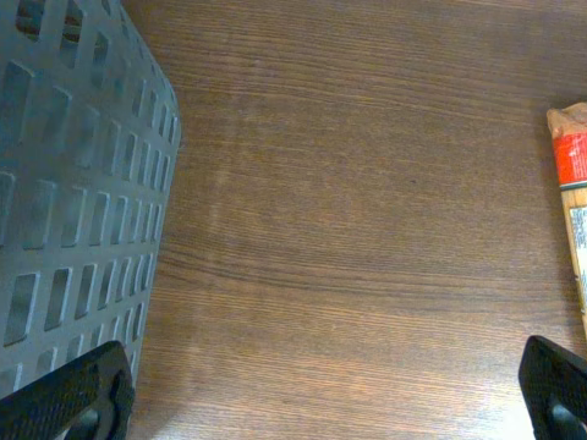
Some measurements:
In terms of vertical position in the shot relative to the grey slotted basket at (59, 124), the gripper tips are further down.
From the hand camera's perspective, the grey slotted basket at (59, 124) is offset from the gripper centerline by 0.033 m up.
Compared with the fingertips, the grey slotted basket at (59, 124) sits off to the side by 0.121 m left.
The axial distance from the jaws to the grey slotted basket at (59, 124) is 0.108 m.
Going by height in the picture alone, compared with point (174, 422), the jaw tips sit higher.
